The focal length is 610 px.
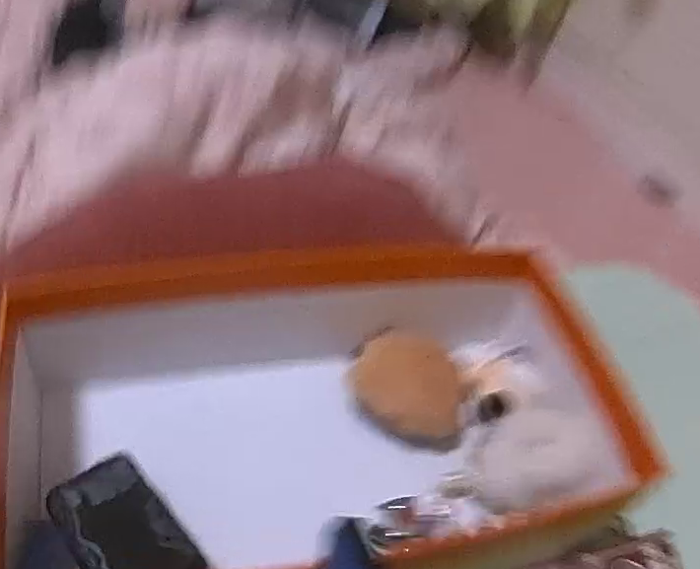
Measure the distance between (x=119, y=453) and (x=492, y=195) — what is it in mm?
603

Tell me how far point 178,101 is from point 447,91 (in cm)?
54.0

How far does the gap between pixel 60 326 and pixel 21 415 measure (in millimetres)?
42

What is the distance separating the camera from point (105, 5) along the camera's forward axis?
80.9 cm

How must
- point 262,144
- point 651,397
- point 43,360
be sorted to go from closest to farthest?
point 43,360, point 651,397, point 262,144

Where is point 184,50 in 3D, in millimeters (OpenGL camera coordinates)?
(-148, 231, -546)

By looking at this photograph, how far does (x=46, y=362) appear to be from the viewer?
23.9 centimetres

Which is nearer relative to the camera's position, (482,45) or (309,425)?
(309,425)

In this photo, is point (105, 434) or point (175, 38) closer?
point (105, 434)

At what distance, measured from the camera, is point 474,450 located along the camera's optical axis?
0.27 m

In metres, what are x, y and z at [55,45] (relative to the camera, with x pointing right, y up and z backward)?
(-0.401, 0.362, -0.758)

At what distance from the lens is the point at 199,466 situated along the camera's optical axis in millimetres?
240

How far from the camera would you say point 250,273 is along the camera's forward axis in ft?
0.81

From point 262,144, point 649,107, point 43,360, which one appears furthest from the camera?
point 649,107

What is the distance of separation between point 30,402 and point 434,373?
0.593ft

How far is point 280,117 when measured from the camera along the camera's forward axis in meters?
0.55

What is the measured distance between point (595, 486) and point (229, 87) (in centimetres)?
46.2

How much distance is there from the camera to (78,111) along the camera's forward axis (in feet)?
1.65

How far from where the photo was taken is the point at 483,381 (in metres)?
0.28

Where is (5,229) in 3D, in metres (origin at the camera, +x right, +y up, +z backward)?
(-0.285, 0.054, -0.450)

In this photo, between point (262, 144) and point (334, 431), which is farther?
point (262, 144)

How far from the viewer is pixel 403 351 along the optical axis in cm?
28.3

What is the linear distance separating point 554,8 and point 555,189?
428mm
